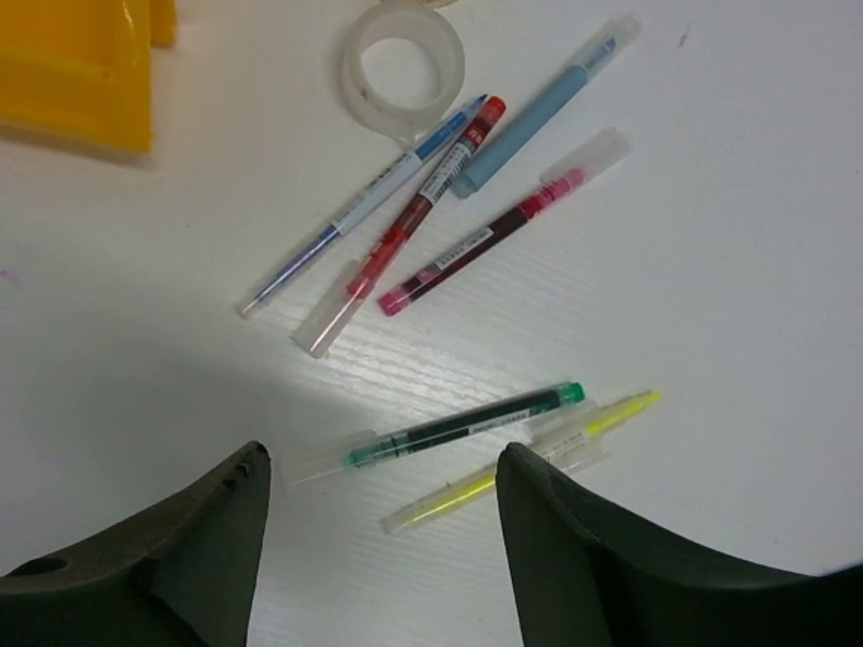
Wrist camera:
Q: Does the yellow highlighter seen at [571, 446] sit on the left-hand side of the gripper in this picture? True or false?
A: False.
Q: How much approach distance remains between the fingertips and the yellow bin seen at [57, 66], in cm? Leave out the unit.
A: 11.7
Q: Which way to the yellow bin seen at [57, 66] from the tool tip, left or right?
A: left
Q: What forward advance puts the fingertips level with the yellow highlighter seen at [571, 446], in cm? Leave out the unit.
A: 7.1
